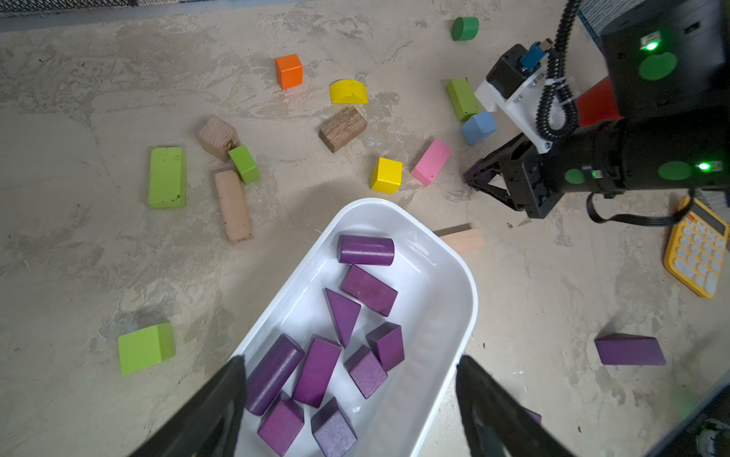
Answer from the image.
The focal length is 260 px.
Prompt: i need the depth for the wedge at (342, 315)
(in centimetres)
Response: 25.0 centimetres.

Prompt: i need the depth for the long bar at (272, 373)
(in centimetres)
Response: 22.5 centimetres.

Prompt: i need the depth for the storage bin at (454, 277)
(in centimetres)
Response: 26.3 centimetres.

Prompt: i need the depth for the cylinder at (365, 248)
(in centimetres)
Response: 27.0 centimetres.

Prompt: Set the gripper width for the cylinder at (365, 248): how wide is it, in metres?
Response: Probably around 0.029 metres.

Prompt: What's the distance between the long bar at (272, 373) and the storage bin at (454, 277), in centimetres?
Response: It's about 19.3 centimetres.

